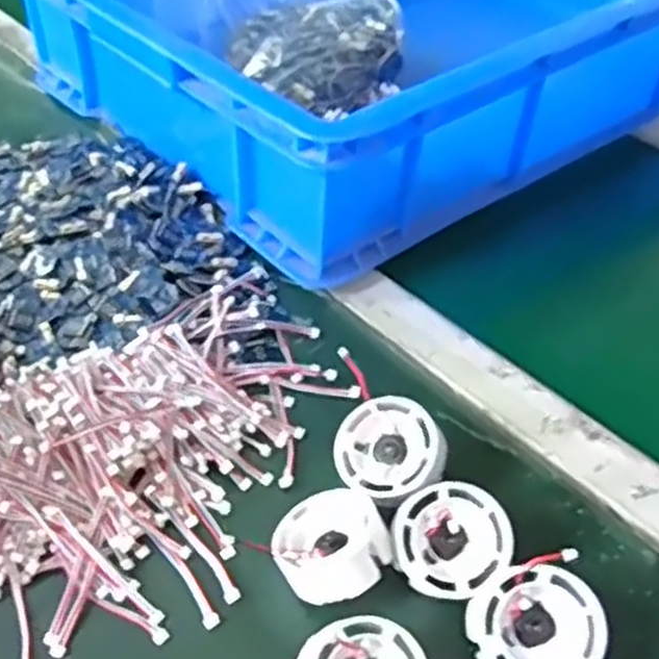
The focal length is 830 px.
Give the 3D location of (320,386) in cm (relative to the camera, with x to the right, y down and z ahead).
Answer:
(-0.7, 3.6, 50.7)

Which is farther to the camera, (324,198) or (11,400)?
(324,198)

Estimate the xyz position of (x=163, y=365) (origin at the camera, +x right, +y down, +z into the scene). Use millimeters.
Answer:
(-101, 23, 494)

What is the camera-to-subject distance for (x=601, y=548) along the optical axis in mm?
429

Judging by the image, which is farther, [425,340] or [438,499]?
[425,340]

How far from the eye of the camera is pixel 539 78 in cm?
59.7

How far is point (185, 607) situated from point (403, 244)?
0.999ft

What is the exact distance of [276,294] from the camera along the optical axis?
1.866ft

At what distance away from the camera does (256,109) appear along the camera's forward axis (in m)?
0.531

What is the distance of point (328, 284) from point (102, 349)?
15.6 centimetres

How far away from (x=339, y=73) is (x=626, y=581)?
0.420m

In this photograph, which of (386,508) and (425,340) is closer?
(386,508)

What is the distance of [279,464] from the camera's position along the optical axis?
466 millimetres

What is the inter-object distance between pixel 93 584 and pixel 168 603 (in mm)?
40

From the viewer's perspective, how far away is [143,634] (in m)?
0.391

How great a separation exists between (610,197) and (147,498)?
0.526m

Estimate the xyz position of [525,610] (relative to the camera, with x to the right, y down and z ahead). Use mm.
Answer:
(88, 128, 377)

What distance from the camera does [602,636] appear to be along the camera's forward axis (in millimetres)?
367

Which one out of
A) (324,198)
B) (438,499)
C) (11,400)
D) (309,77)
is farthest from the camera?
(309,77)

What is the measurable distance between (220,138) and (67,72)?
20.4 cm

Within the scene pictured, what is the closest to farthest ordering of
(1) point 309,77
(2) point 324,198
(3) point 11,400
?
(3) point 11,400, (2) point 324,198, (1) point 309,77

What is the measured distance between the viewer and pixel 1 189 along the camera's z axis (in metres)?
0.642

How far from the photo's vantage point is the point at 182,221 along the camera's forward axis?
0.597 metres
